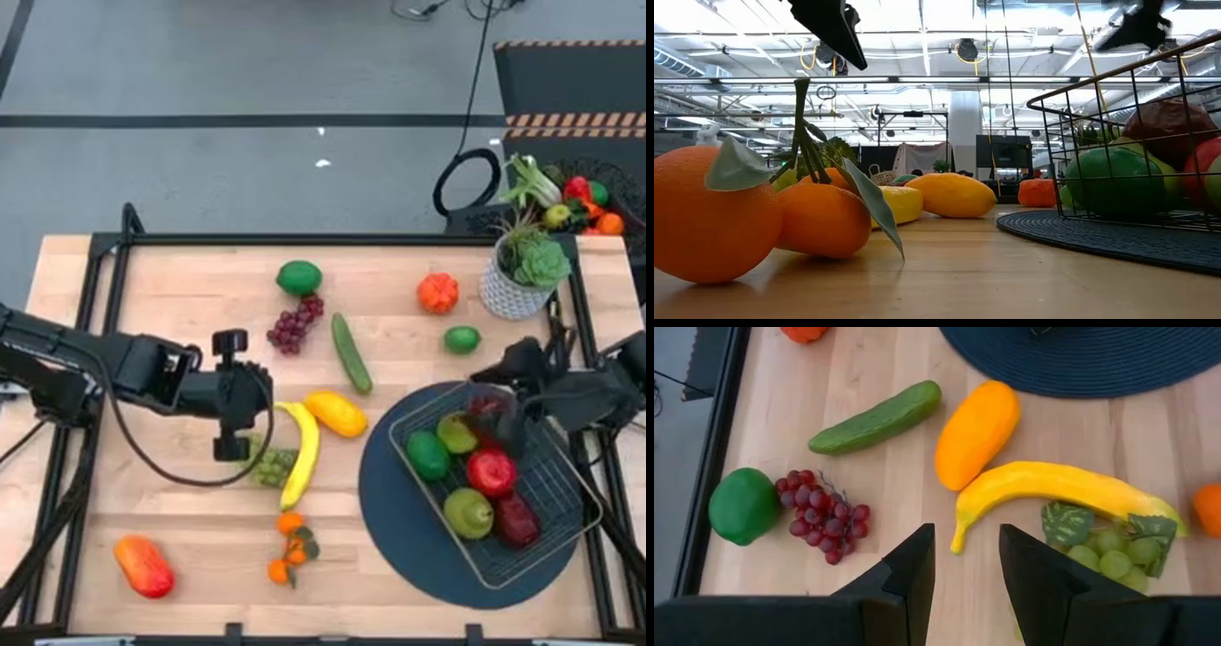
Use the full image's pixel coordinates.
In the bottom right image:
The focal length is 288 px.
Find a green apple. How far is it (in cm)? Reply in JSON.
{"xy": [743, 504], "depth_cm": 30.6}
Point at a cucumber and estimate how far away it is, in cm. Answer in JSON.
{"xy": [876, 417], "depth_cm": 30.6}
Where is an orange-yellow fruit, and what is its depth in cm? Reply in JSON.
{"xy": [977, 432], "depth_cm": 25.5}
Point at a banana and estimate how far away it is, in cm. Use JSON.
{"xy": [1070, 487], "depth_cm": 24.1}
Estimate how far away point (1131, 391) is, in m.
0.272
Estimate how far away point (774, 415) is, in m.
0.394
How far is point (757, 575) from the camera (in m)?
0.345
